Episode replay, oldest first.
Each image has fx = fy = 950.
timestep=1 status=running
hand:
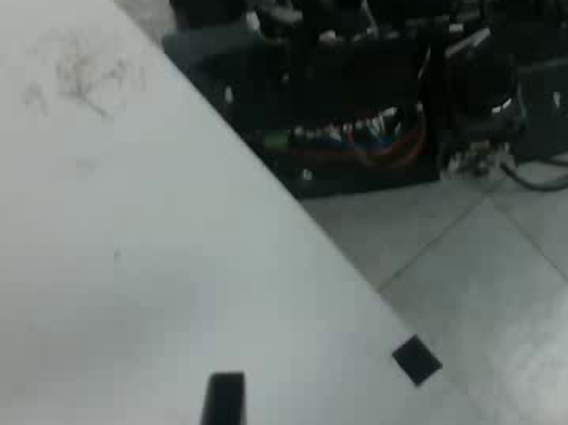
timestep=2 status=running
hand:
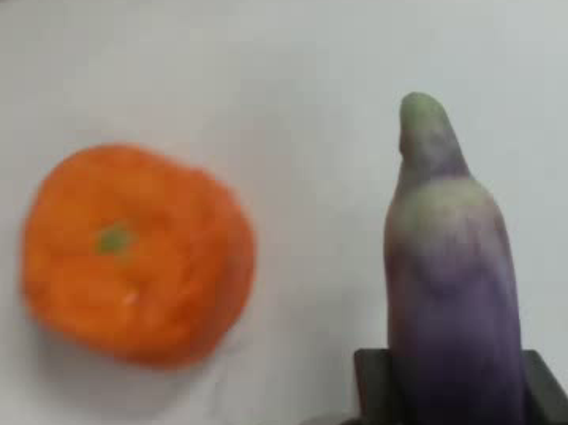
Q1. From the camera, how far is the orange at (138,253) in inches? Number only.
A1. 9.3

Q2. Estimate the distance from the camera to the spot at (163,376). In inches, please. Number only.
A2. 10.9

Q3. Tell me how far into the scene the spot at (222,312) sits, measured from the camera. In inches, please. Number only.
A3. 9.5

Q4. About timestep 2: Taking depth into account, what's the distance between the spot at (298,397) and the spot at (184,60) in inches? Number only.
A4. 4.1

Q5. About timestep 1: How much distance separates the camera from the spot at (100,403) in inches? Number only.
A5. 15.8

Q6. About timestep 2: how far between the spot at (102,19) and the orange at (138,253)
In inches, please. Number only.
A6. 3.5

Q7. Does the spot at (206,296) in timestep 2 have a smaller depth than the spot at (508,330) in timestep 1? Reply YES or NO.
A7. YES

